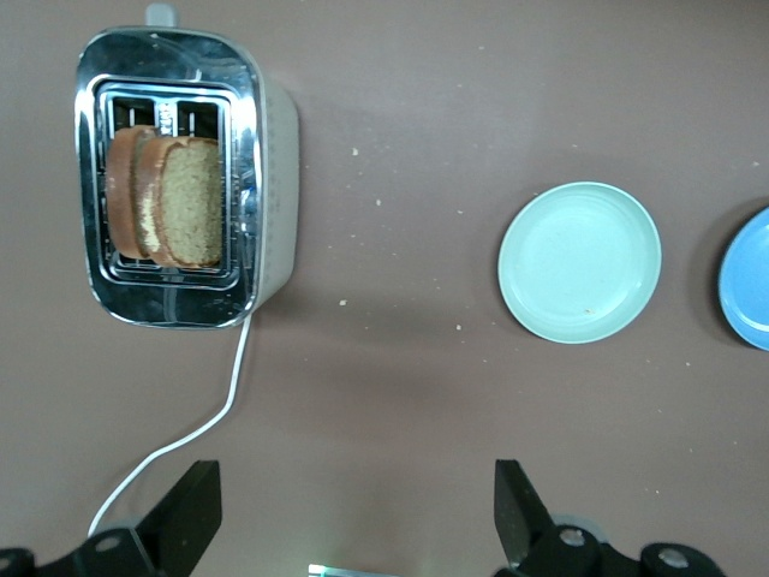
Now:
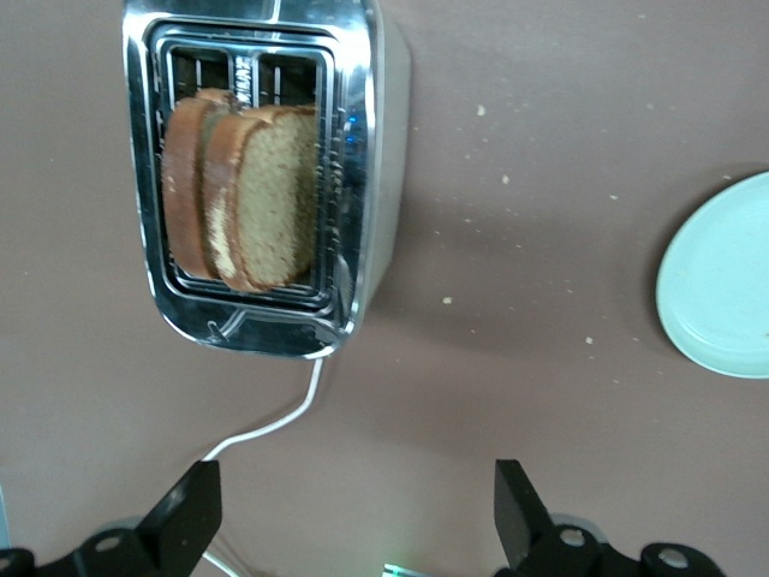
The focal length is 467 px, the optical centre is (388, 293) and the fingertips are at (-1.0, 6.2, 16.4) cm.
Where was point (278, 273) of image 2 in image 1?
[194, 256]
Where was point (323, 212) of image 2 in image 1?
[228, 210]
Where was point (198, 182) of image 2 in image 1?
[132, 181]
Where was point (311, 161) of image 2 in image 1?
[218, 178]
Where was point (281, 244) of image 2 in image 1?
[196, 235]
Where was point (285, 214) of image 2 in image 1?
[199, 213]
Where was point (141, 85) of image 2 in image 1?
[88, 123]
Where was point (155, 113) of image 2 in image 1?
[98, 144]
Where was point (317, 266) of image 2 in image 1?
[224, 251]
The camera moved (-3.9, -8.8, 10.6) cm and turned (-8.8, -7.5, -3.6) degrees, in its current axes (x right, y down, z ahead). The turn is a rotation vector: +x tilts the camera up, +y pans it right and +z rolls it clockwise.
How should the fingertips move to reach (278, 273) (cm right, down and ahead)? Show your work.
Same point in image 1: (194, 256)
Lens distortion: small
Without the rotation = (194, 256) rotated by (8.8, 7.5, 3.6) degrees = (263, 175)
Shift in y = 175 - 273 = -98 px
Pixels from centre = 175 - 293 = -118 px
Depth = (focal length * move down - pixels from centre * move ahead) / shift = (467 * (-8.8) - (-118) * 10.6) / (-98) = (-4109.6 - (-1250.8)) / (-98) = -2858.8 / (-98) = 29.2 cm
Right of the camera = (x - centre x) * depth / focal length = (278 - 388) * 29.2 / 467 = -6.9 cm
Down from the camera = (y - centre y) * depth / focal length = (273 - 293) * 29.2 / 467 = -1.3 cm
From the fingertips = (right, down, depth) - fingertips = (-6.9, -1.3, 29.2) - (-1.0, 6.2, 16.4) = (-5.9, -7.5, 12.8) cm
Between the fingers? no
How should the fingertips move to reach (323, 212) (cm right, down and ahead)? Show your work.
Same point in image 1: (228, 210)
Lens distortion: small
Without the rotation = (228, 210) rotated by (8.8, 7.5, 3.6) degrees = (296, 129)
Shift in y = 129 - 212 = -83 px
Pixels from centre = 129 - 293 = -164 px
Depth = (focal length * move down - pixels from centre * move ahead) / shift = (467 * (-8.8) - (-164) * 10.6) / (-83) = (-4109.6 - (-1738.4)) / (-83) = -2371.2 / (-83) = 28.6 cm
Right of the camera = (x - centre x) * depth / focal length = (323 - 388) * 28.6 / 467 = -4.0 cm
Down from the camera = (y - centre y) * depth / focal length = (212 - 293) * 28.6 / 467 = -5.0 cm
From the fingertips = (right, down, depth) - fingertips = (-4.0, -5.0, 28.6) - (-1.0, 6.2, 16.4) = (-3.0, -11.2, 12.2) cm
Between the fingers? no
